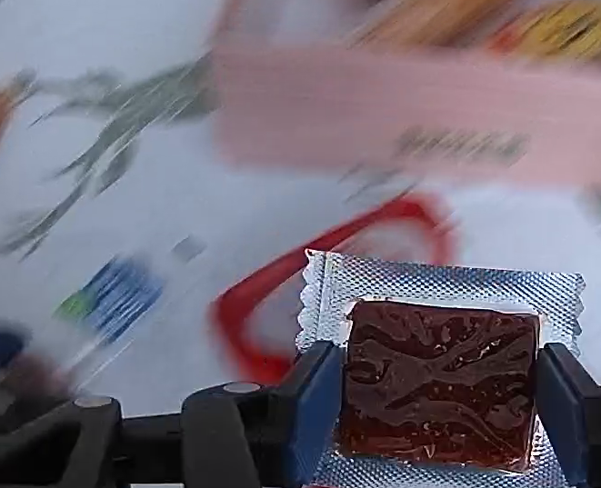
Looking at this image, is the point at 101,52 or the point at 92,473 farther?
the point at 101,52

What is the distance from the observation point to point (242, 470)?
0.252 ft

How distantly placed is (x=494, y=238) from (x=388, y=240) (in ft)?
0.137

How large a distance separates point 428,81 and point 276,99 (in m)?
0.059

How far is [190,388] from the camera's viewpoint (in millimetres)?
241

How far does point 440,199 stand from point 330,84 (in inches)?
2.67

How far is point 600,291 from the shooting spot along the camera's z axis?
9.48 inches

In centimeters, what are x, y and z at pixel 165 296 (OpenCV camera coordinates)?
(-5.4, 2.1, 26.3)

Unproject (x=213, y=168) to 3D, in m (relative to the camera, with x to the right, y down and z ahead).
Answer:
(-0.038, -0.032, 0.294)

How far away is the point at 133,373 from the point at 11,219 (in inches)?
4.01

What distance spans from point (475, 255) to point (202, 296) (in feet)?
0.351

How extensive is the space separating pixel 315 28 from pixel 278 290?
0.489ft

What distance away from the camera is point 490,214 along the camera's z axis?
265mm

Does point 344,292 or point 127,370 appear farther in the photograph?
point 127,370

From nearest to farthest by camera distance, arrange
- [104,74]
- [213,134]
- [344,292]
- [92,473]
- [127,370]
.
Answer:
1. [92,473]
2. [344,292]
3. [127,370]
4. [213,134]
5. [104,74]

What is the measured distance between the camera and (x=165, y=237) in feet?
0.911

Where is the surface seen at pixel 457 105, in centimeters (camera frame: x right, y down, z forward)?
(5.7, -5.1, 24.0)

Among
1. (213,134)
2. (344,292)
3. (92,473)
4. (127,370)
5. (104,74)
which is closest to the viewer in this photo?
(92,473)

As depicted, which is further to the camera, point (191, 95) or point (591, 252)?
point (191, 95)

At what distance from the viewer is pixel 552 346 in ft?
0.410

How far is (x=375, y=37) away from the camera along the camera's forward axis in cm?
28.2

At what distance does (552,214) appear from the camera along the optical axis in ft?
0.857

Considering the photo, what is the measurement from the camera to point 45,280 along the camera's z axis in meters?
0.274
